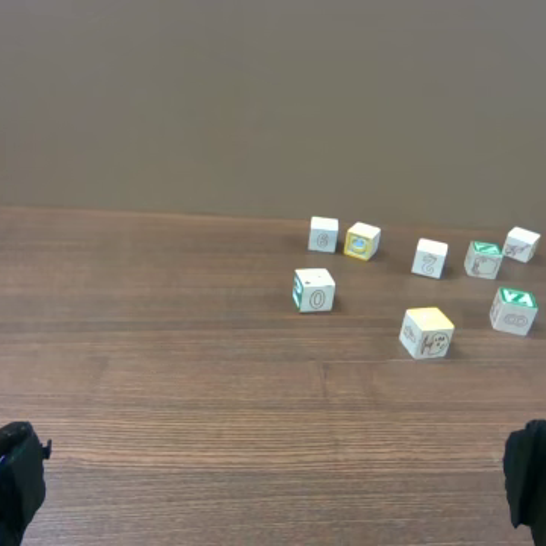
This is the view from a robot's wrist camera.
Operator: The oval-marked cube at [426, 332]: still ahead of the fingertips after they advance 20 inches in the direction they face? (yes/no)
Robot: no
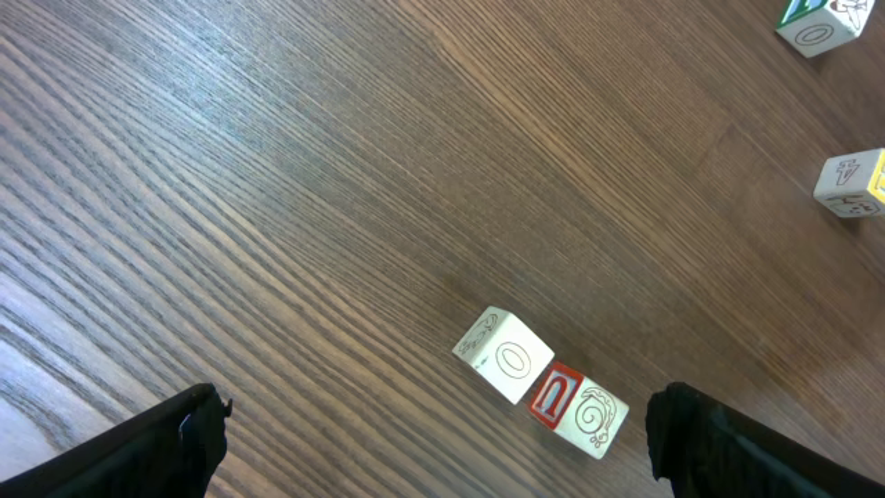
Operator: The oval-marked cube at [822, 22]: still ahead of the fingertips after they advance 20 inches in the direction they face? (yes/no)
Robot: no
